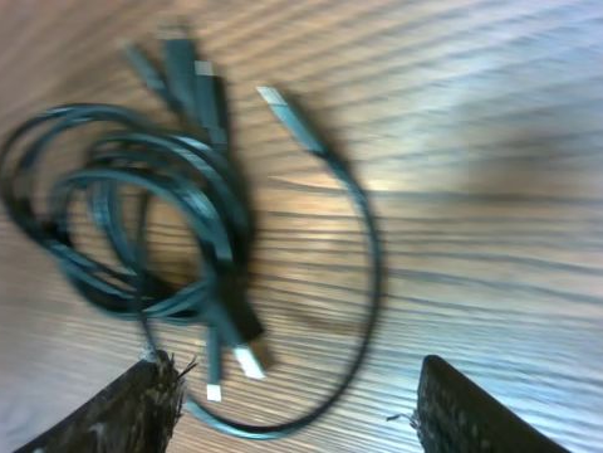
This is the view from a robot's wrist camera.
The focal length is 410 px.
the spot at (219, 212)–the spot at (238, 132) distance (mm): 37
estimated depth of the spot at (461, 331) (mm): 153
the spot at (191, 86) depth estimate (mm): 178
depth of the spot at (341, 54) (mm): 155
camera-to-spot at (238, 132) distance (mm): 181
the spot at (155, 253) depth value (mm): 217
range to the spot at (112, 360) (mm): 251
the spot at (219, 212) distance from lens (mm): 175
